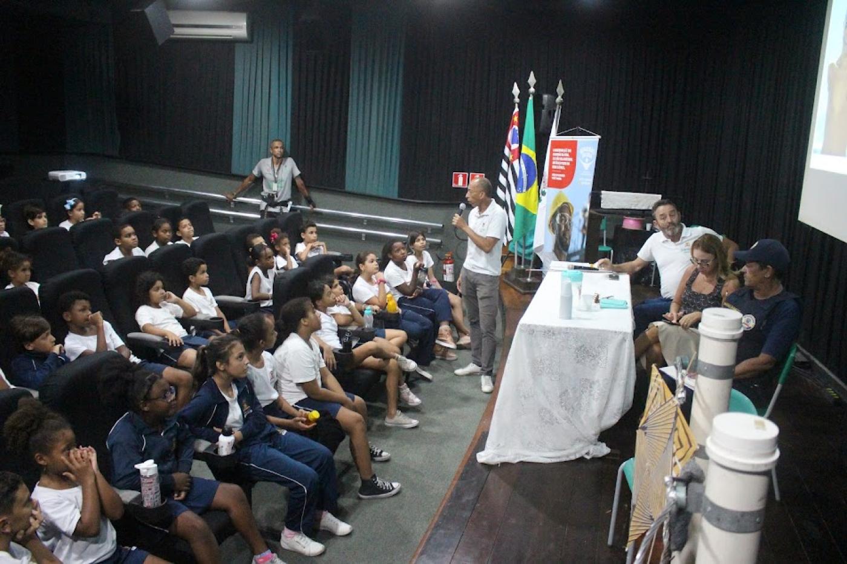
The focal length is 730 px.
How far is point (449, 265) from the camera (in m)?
6.461
